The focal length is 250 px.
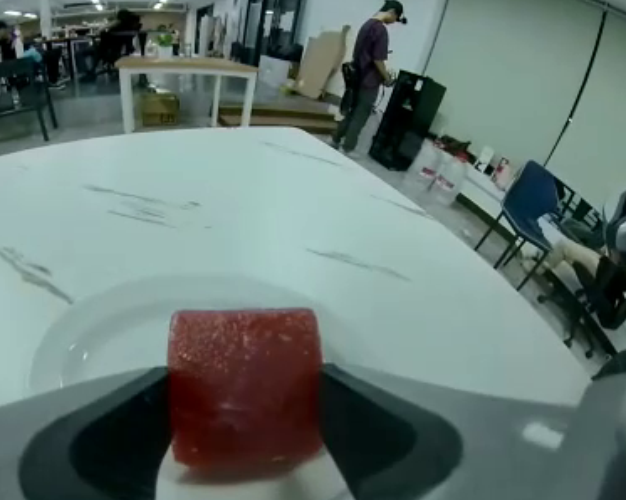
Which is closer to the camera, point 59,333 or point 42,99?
point 59,333

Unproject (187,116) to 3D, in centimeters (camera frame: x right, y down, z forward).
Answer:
(-147.1, -167.4, 260.8)

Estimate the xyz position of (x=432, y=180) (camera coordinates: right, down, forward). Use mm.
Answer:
(1244, -694, 2575)

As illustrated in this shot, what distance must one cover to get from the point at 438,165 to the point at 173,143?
8.979 feet

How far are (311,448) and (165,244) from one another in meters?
0.164

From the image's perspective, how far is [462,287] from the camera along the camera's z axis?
0.814 feet

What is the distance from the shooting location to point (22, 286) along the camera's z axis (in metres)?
0.097

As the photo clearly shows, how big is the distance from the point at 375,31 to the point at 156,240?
2.850 metres

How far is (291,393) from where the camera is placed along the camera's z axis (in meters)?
0.100

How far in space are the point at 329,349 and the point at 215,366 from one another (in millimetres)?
79

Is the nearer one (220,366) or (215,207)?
(220,366)

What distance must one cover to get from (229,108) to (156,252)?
3.267 metres

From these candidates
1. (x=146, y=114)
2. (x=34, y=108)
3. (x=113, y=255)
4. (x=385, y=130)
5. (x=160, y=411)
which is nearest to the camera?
(x=160, y=411)

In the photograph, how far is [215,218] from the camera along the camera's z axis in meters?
0.211

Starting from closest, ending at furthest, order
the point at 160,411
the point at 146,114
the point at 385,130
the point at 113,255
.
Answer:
the point at 160,411 → the point at 113,255 → the point at 146,114 → the point at 385,130

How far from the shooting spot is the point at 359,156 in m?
2.902

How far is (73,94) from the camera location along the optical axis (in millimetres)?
1839

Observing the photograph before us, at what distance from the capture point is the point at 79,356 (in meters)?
0.086

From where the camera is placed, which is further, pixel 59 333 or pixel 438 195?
pixel 438 195

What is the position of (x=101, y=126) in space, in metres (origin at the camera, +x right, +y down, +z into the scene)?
(-2.211, -1.380, 1.932)

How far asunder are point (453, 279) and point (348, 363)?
16.3 cm

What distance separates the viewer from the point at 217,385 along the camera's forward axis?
0.301 feet

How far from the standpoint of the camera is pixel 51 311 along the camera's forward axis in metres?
0.098
